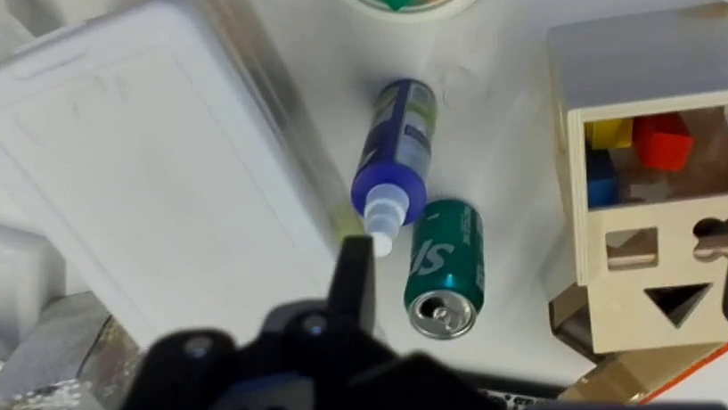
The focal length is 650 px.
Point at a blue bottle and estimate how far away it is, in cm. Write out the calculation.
Pixel: (387, 193)
Edge pixels: (361, 158), (425, 176)
Apparent span = √((425 - 361)² + (176 - 158)²) = 66 px
Physical span ≈ 4.5 cm
Depth = focal length × physical span / apparent span = 650 × 4.5 / 66 = 44.3 cm
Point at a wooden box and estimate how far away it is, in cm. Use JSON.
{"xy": [691, 61], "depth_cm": 41.8}
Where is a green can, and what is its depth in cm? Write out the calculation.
Pixel: (445, 271)
Edge pixels: (410, 269), (484, 269)
Apparent span = 484 - 410 = 74 px
Physical span ≈ 6.1 cm
Depth = focal length × physical span / apparent span = 650 × 6.1 / 74 = 53.6 cm
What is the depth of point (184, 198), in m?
0.462
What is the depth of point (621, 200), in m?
0.491
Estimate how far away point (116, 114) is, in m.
0.429
